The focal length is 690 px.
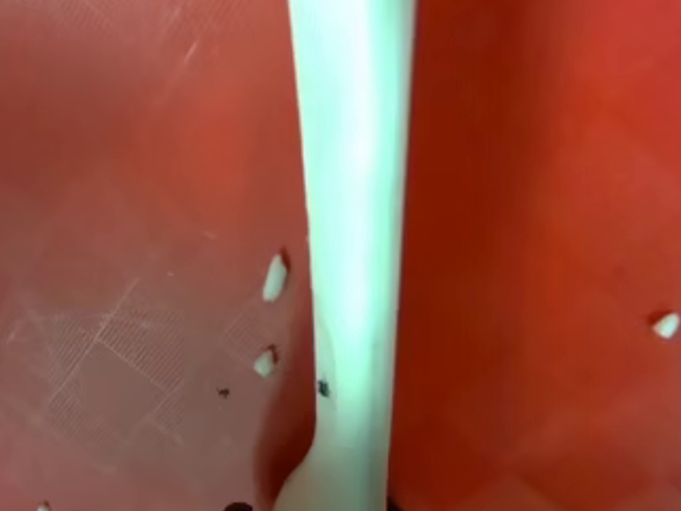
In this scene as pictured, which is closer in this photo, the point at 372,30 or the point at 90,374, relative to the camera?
the point at 372,30

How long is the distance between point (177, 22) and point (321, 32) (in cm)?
1.6

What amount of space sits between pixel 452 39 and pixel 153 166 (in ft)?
0.114

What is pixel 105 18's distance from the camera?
0.070 metres

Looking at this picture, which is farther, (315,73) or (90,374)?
(90,374)

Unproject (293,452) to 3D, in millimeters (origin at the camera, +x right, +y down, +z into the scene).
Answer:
(-6, 26, 90)

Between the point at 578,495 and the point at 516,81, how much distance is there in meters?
0.051

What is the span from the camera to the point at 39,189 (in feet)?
0.266

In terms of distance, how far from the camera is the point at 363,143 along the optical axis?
0.066 m

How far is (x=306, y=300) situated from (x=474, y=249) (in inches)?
0.79

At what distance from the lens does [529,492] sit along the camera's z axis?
0.085 meters

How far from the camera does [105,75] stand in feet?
0.239

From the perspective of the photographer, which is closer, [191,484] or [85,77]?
[85,77]

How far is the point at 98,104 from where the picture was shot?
0.244 feet

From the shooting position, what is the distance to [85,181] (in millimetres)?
79

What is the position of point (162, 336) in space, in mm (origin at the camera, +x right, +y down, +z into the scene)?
(-23, 10, 87)

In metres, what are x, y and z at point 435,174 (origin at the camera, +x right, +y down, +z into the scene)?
(0.009, -0.008, 0.070)

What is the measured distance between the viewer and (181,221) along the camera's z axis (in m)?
0.079

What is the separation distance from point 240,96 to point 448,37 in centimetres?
2.1

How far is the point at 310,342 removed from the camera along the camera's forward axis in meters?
0.082

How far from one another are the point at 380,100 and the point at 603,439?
0.047m
